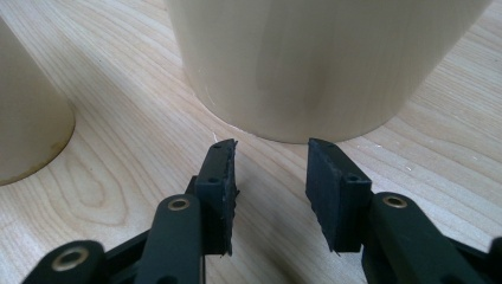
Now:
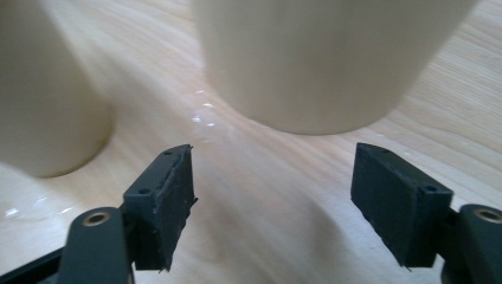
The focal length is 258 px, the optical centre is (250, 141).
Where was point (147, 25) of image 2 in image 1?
[125, 17]
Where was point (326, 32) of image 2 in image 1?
[314, 20]
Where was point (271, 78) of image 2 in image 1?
[251, 77]
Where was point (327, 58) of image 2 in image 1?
[316, 54]
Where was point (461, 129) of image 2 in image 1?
[470, 141]
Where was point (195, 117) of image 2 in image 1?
[169, 120]
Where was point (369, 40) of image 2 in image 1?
[368, 33]
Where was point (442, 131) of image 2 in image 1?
[448, 144]
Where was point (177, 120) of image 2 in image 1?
[147, 122]
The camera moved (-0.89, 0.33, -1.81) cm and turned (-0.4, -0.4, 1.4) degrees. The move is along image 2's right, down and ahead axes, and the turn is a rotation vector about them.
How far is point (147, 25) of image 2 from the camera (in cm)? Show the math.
Match in image 1: (125, 17)
Lens distortion: small
With the camera's turn undone = (125, 17) rotated by (0.4, 0.4, -1.4) degrees = (124, 18)
Disparity in x = 124 − 147 = -23 px
Pixels from centre = 124 − 250 = -126 px
Depth = (focal length × move right − pixels from centre × move ahead) ÷ disparity = (258 × (-0.89) − (-126) × (-1.81)) ÷ (-23) = (-229.62 − 228.06) ÷ (-23) = -457.68 ÷ (-23) = 19.9 cm
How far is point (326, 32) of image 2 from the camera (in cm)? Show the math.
Match in image 1: (314, 20)
Lens distortion: small
With the camera's turn undone = (314, 20) rotated by (0.4, 0.4, -1.4) degrees = (313, 16)
Disparity in y = 16 − 32 = -16 px
Pixels from centre = 16 − 141 = -125 px
Depth = (focal length × move down − pixels from centre × move ahead) ÷ disparity = (258 × 0.33 − (-125) × (-1.81)) ÷ (-16) = (85.14 − 226.25) ÷ (-16) = -141.11 ÷ (-16) = 8.8 cm
